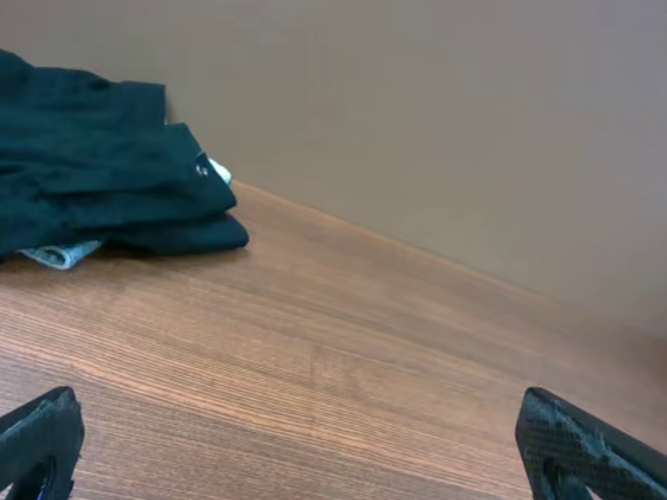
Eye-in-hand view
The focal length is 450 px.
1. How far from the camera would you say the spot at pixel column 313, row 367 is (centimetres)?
36.7
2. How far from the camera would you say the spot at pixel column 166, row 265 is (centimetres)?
39.1
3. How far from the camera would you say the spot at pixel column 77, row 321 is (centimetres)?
30.1
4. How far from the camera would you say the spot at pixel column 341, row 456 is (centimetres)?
30.4
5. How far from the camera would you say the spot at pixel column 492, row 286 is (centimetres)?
66.4
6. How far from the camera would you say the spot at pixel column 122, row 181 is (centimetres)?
34.3
